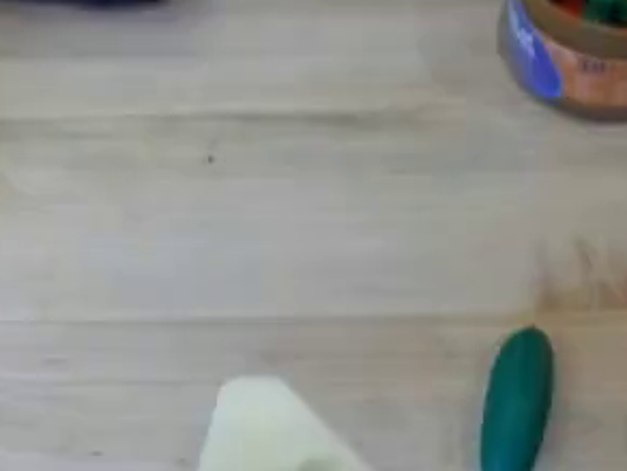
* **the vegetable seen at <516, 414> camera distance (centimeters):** 38.1
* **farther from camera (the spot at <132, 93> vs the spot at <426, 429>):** spot at <132, 93>
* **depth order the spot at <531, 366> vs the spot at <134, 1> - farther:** spot at <134, 1>
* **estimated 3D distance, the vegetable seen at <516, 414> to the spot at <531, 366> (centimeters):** 2.7
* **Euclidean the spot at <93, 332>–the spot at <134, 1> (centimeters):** 23.0
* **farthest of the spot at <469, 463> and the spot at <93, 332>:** spot at <93, 332>
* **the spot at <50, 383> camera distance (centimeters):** 46.2
